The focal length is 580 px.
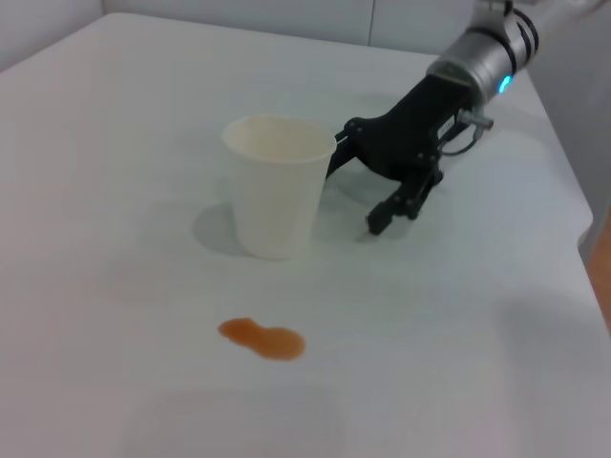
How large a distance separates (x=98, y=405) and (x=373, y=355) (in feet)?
0.492

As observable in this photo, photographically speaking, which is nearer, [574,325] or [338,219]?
[574,325]

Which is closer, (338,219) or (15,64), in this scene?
(338,219)

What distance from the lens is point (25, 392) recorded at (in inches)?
11.57

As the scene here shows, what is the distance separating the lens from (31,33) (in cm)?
69.4

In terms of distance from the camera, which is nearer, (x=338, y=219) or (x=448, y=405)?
(x=448, y=405)

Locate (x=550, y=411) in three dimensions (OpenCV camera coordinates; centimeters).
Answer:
(13.4, 9.6, 31.4)

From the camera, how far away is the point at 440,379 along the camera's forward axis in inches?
12.82

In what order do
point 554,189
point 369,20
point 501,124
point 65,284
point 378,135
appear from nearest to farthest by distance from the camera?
point 65,284
point 378,135
point 554,189
point 501,124
point 369,20

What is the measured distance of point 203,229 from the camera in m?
0.423

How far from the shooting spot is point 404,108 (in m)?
0.433

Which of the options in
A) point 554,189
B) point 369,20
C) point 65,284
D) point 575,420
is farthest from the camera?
point 369,20

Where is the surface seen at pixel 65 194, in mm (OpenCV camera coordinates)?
(-178, -28, 446)

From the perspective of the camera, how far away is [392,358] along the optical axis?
0.335 meters

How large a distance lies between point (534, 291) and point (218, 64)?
0.478 meters

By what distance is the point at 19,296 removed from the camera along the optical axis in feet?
1.149

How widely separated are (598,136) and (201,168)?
2.009 feet

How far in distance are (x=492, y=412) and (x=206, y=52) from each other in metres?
0.587

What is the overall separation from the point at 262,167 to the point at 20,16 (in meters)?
0.483

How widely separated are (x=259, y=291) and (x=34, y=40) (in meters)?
0.516

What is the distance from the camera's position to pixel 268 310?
0.358 meters

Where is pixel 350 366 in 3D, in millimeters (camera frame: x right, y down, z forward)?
(29, 76, 326)

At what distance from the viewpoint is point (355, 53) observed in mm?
802
